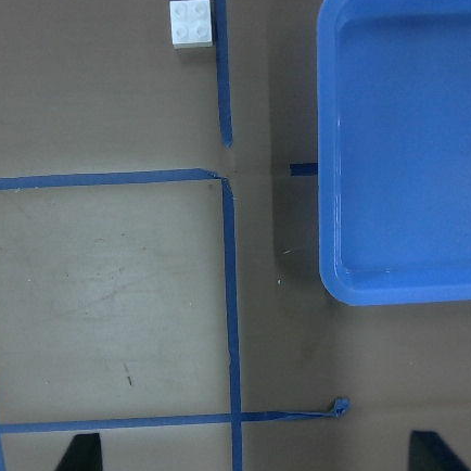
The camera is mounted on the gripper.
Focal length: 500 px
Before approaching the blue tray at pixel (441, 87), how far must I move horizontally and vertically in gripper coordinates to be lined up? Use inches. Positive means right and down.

(6, -6)

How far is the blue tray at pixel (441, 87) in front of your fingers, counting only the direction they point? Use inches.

10

